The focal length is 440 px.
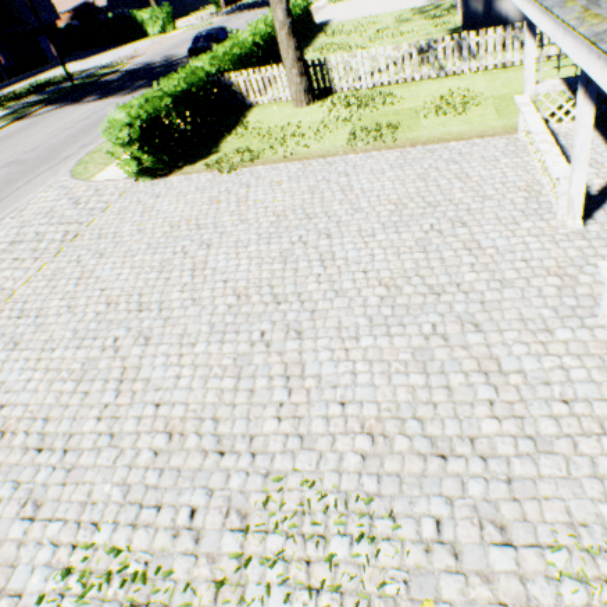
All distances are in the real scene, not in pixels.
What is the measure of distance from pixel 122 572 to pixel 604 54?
6.31 m

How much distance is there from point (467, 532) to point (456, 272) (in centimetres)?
367

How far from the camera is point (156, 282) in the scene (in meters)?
8.64

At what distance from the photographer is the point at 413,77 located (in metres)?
14.7

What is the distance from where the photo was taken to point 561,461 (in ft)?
14.0

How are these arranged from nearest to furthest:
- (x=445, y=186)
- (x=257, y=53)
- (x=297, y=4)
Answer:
(x=445, y=186) < (x=257, y=53) < (x=297, y=4)

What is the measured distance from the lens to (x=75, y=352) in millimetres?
7685

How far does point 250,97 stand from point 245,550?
1511 centimetres

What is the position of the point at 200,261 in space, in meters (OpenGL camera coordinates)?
(-1.92, 0.85, -8.79)

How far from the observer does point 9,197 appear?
14.3 metres

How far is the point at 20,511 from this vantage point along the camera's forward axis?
5.73 metres

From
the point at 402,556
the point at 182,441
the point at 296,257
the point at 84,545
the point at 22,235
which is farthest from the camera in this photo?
the point at 22,235

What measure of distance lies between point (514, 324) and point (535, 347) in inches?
17.7

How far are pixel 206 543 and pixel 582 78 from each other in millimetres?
6969

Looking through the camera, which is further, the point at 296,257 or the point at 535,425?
the point at 296,257

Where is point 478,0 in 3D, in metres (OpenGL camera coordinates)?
(7.52, 13.06, -16.97)

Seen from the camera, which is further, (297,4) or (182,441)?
(297,4)

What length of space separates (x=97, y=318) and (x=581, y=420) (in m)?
7.46

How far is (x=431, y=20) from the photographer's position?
21702 mm

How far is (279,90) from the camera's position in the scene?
15.5 metres

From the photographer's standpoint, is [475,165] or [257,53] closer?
[475,165]

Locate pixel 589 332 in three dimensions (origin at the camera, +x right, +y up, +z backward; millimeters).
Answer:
(3552, -358, -5193)

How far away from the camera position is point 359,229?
8.23 m
